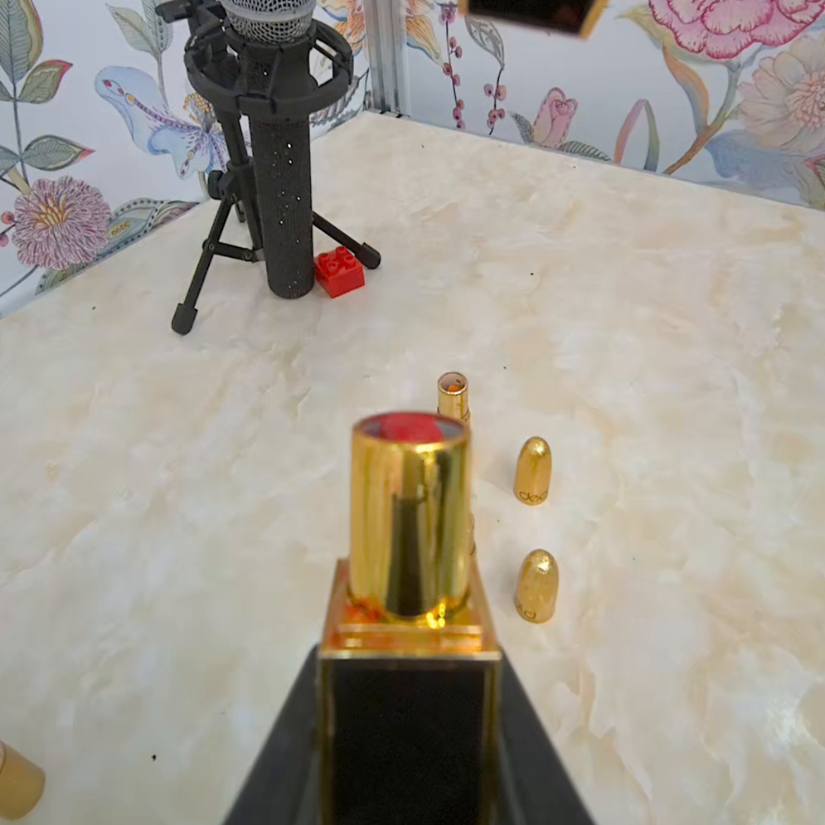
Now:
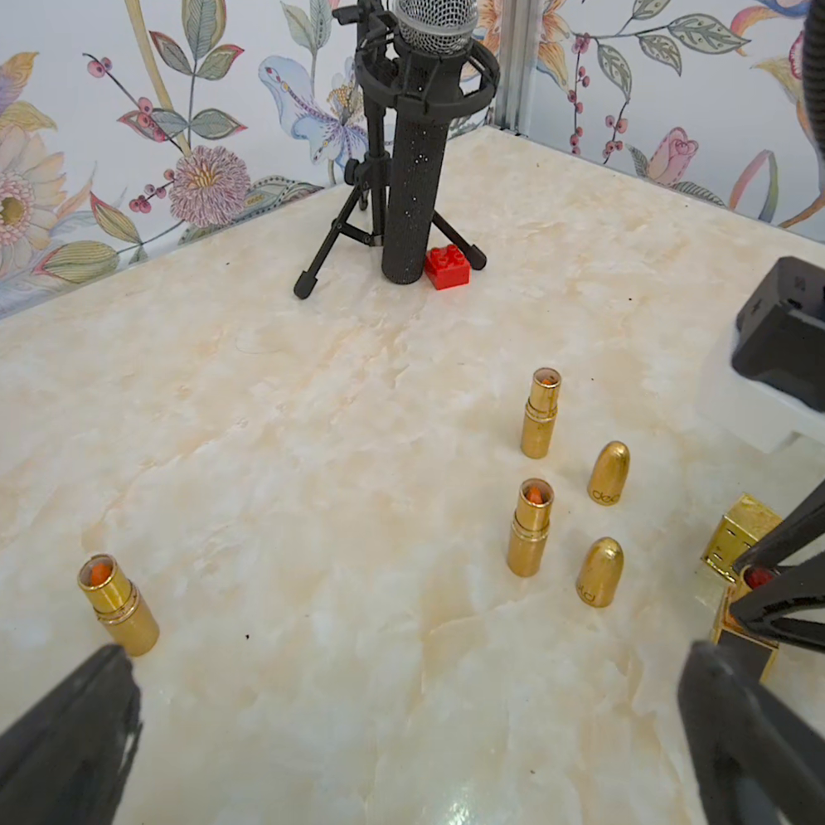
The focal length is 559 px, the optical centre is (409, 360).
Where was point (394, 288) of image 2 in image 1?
[285, 304]
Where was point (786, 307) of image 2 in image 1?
moved
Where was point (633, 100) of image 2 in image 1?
[507, 66]
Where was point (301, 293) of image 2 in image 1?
[181, 328]
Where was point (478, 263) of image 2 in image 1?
[371, 261]
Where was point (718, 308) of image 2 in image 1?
[618, 268]
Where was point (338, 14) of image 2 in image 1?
[163, 11]
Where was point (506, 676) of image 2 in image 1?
hidden
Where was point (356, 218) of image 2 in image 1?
[231, 234]
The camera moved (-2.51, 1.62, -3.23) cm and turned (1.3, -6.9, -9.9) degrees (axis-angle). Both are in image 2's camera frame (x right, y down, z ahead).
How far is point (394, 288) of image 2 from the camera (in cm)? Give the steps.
Same point in image 1: (285, 304)
Lens distortion: small
Corrected for the turn = (285, 304) rotated by (-1.3, 6.9, 9.9) degrees = (364, 303)
Parallax in x = 364 - 394 = -30 px
Pixels from centre = 364 - 409 = -45 px
Depth = (focal length × move right - pixels from centre × move ahead) / parallax = (559 × (-2.51) - (-45) × (-3.23)) / (-30) = (-1403.09 - 145.35) / (-30) = -1548.44 / (-30) = 51.6 cm
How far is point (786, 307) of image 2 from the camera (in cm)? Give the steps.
Same point in image 1: it moved, so can't triangulate
Estimated depth ≈ 13.8 cm
